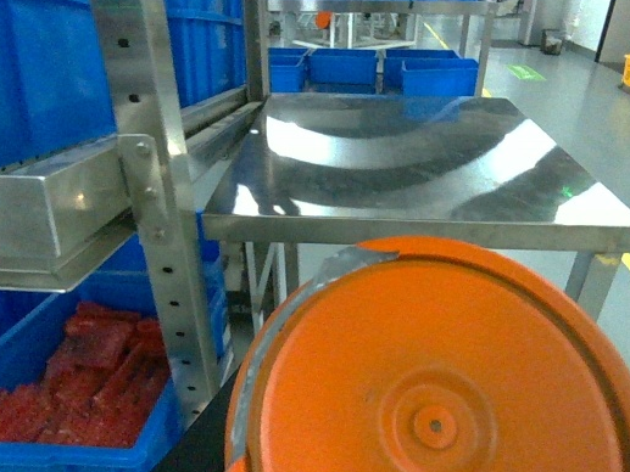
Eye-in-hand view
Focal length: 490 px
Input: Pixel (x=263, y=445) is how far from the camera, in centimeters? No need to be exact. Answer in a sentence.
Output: Pixel (x=263, y=445) sits 8 cm from the camera.
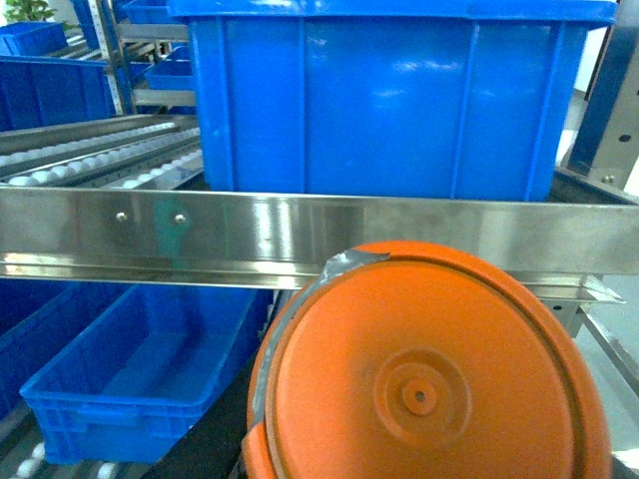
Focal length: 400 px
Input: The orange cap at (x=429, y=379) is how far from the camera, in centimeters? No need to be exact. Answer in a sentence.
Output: The orange cap at (x=429, y=379) sits 8 cm from the camera.
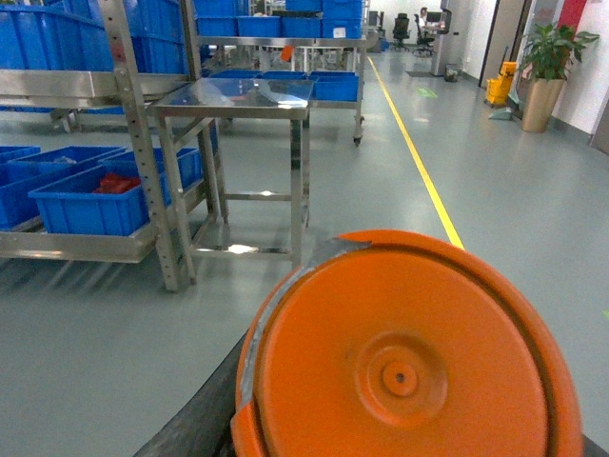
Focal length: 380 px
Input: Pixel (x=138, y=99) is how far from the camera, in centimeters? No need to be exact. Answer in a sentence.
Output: Pixel (x=138, y=99) sits 123 cm from the camera.
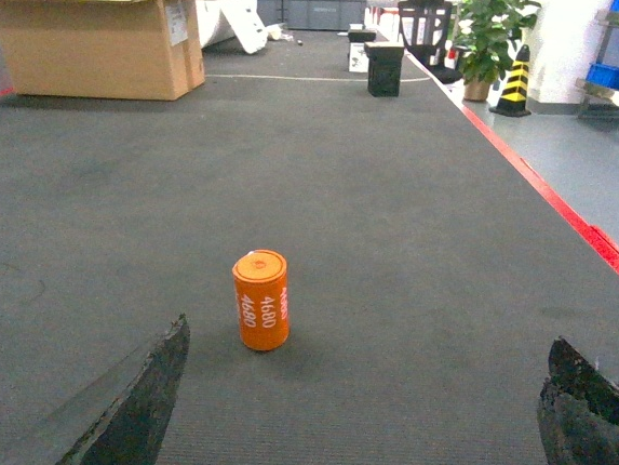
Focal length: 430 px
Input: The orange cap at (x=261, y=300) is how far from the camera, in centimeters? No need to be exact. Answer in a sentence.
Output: The orange cap at (x=261, y=300) sits 35 cm from the camera.
